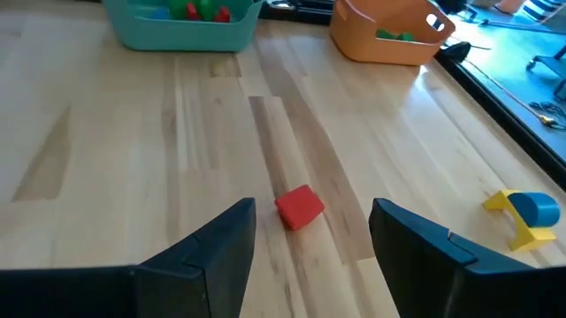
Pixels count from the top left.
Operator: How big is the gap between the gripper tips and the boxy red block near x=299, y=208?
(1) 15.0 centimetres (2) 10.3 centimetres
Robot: (1)
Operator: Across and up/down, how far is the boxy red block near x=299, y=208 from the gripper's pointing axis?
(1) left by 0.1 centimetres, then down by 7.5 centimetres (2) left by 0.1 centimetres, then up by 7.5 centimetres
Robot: (1)
